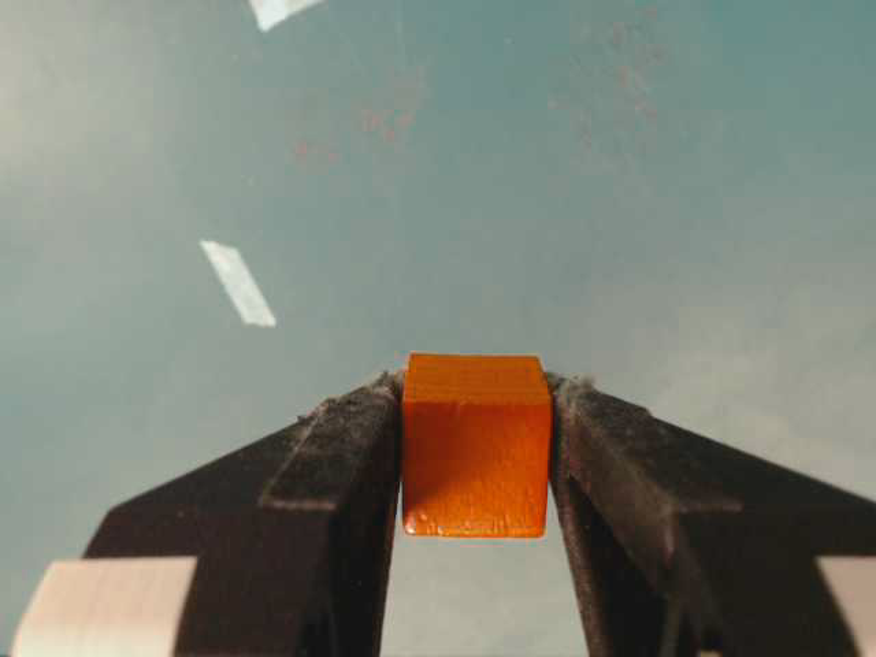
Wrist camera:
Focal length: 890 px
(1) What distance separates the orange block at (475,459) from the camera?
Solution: 12.8 centimeters
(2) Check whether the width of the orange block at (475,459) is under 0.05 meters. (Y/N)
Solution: Y
